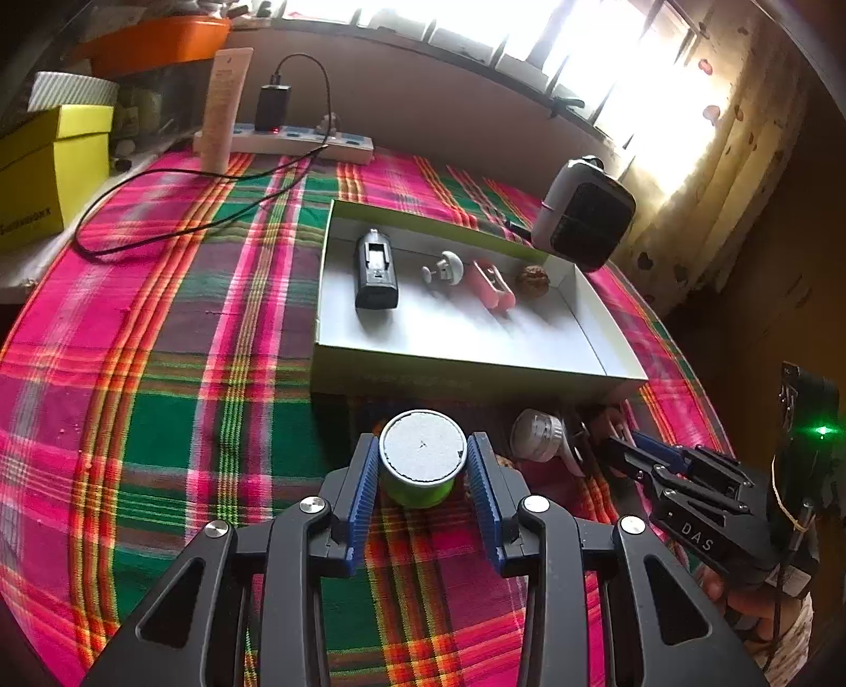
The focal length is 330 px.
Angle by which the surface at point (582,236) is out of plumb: 4 deg
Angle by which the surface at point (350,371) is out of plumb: 1 deg
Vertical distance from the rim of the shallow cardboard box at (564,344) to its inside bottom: 36mm
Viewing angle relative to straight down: 47 deg
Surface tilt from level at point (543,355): 1 deg
